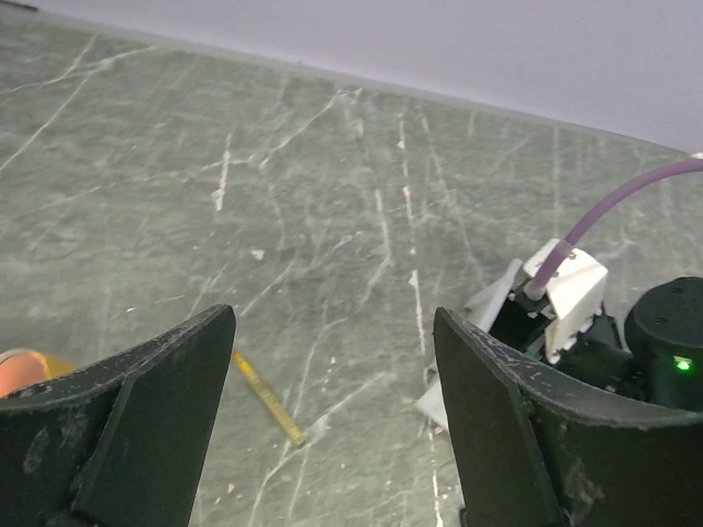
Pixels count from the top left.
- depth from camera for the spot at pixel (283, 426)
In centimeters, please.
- approximately 39.0 cm
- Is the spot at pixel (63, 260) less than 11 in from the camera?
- no
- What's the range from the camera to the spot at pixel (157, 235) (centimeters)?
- approximately 43.4 cm
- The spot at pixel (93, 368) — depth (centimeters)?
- approximately 9.2 cm
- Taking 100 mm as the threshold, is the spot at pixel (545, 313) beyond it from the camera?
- yes
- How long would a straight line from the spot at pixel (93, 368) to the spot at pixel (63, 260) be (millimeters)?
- approximately 375 mm
